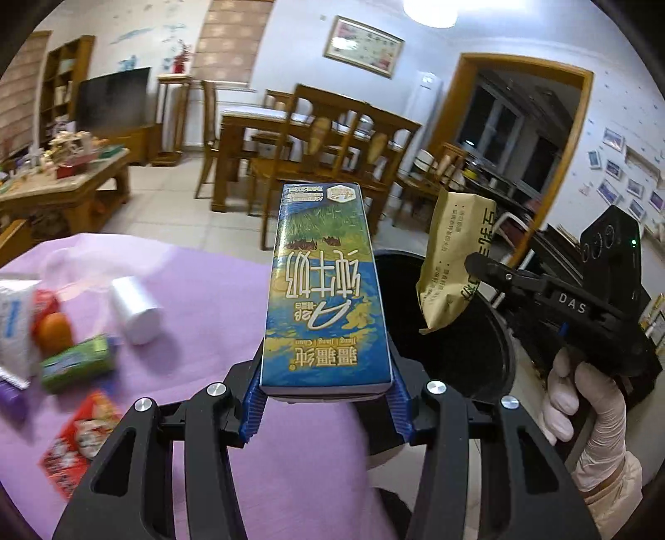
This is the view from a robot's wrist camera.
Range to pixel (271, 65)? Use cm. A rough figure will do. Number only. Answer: 230
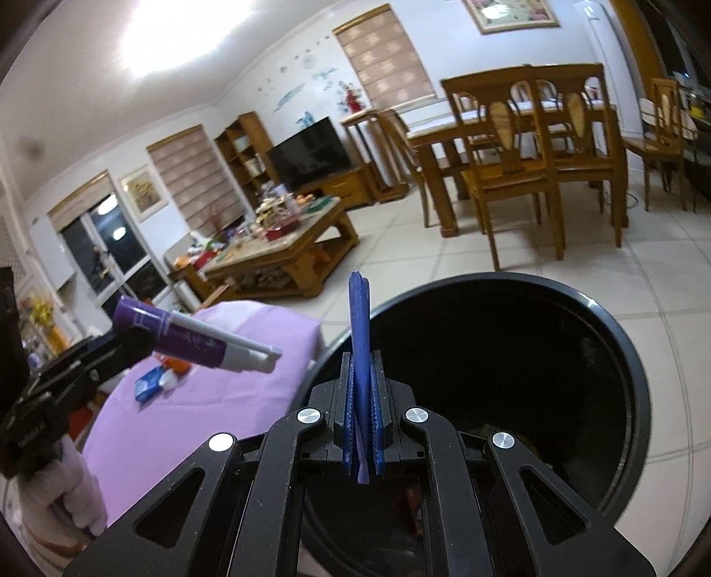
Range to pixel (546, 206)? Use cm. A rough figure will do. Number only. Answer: 161
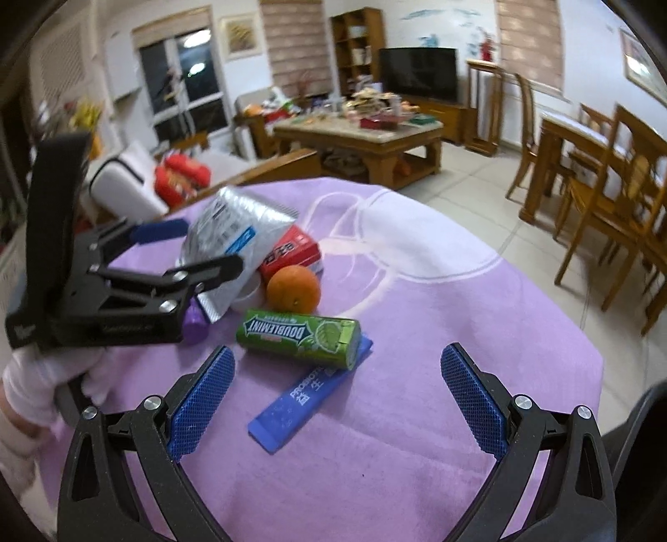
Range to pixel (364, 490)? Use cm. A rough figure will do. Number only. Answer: 10
